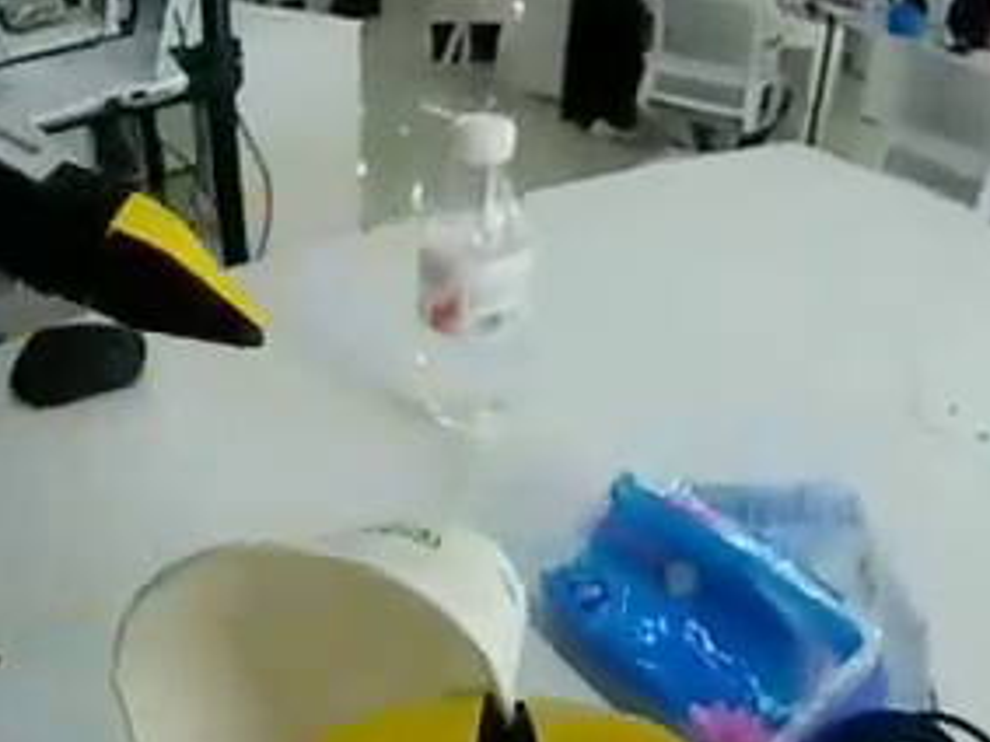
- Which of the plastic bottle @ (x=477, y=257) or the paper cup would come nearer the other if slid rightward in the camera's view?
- The paper cup
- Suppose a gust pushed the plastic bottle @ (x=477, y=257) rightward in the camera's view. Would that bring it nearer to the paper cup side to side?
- No
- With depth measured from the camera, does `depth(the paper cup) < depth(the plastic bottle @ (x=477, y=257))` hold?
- Yes
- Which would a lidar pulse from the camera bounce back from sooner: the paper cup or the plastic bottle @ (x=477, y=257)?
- The paper cup
